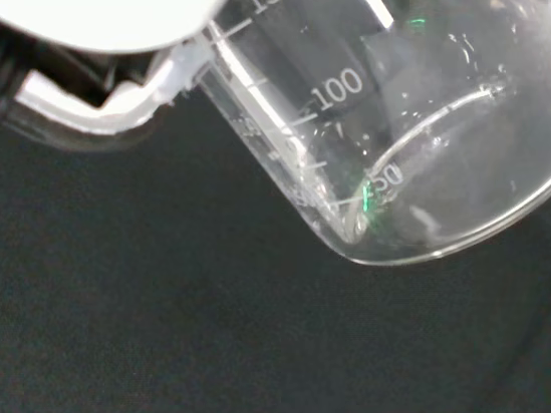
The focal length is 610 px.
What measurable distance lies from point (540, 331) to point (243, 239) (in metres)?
0.144

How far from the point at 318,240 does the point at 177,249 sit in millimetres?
58

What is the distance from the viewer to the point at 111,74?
0.438 feet

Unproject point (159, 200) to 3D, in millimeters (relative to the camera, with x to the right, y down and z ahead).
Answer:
(-45, -2, 237)

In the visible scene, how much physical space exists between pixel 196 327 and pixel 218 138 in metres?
0.075

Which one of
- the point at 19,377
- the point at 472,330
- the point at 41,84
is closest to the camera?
the point at 41,84

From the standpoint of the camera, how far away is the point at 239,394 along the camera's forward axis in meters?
0.240

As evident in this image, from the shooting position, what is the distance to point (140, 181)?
236mm

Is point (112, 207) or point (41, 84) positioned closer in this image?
point (41, 84)

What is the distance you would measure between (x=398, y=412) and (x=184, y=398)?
0.090 meters

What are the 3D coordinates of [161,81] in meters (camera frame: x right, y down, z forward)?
(-0.026, -0.028, 0.137)

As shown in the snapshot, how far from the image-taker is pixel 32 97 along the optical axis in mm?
128

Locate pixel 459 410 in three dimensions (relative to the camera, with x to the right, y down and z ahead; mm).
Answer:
(79, 88, 266)

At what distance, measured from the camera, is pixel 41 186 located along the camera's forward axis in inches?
8.91

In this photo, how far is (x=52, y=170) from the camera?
0.228 m

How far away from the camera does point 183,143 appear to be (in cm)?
24.1

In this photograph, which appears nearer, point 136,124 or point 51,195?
point 136,124

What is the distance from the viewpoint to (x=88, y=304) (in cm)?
22.8

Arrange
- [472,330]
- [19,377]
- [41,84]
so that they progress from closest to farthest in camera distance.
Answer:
[41,84], [19,377], [472,330]

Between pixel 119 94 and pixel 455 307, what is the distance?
0.188 m

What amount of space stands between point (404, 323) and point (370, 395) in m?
0.033

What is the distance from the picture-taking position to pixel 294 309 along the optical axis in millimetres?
249
